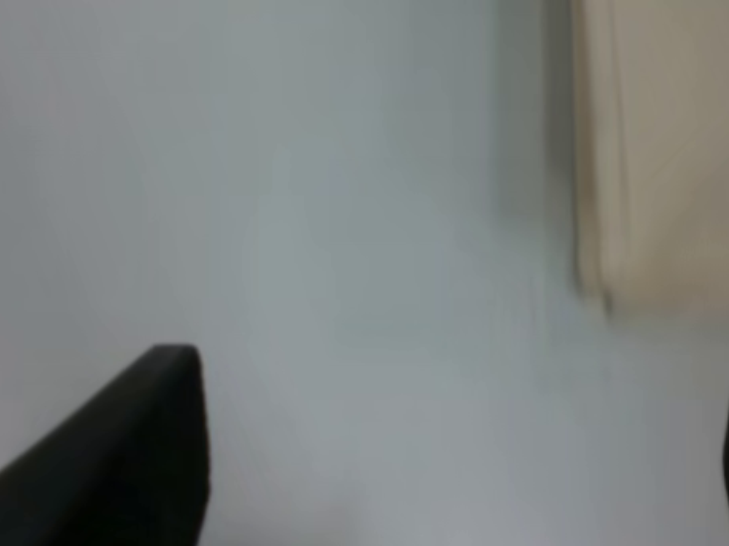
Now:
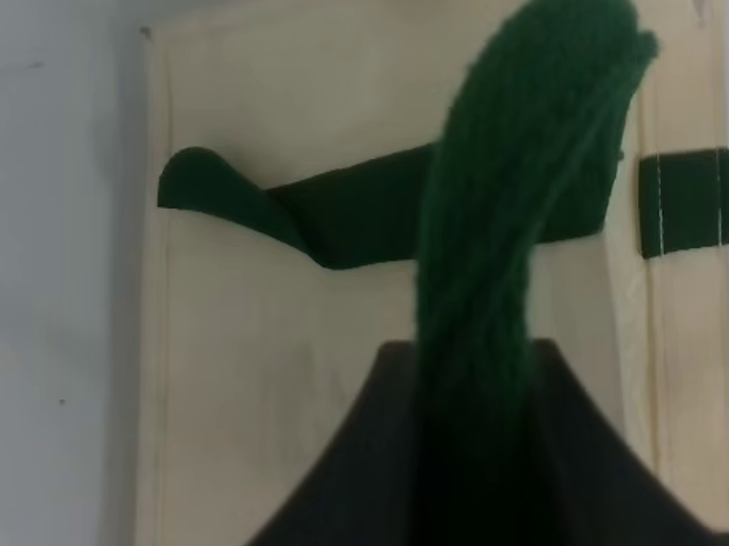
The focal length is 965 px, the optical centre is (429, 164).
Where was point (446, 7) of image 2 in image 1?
out of view
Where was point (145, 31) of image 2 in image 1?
out of view
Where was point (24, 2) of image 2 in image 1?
out of view
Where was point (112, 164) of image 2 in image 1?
out of view
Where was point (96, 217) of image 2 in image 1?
out of view
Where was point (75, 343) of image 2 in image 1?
out of view
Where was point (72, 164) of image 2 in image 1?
out of view
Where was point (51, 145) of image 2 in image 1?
out of view
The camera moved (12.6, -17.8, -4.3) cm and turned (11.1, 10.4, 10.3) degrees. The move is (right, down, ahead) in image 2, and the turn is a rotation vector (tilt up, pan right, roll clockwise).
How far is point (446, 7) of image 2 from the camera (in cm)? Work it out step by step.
Match in image 1: out of view, so can't triangulate
Depth by eye: about 43.4 cm
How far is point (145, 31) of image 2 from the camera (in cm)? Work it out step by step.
Match in image 1: out of view, so can't triangulate
Depth by eye: about 46.6 cm
